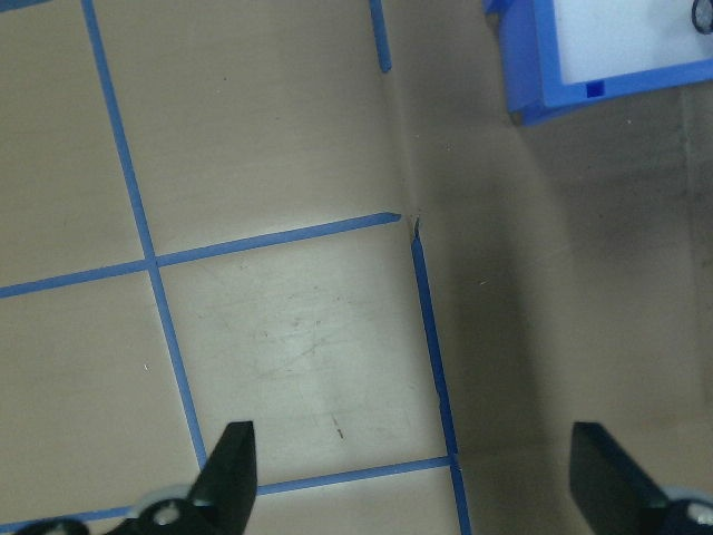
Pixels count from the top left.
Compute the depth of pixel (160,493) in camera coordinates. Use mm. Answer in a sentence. As far as I can tell, pixel (160,493) is 508 millimeters from the camera.
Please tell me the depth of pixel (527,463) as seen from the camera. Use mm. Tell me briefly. Pixel (527,463) lies at roughly 483 millimeters from the camera.
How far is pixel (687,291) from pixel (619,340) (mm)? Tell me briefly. The distance of pixel (687,291) from pixel (619,340) is about 71 millimeters.
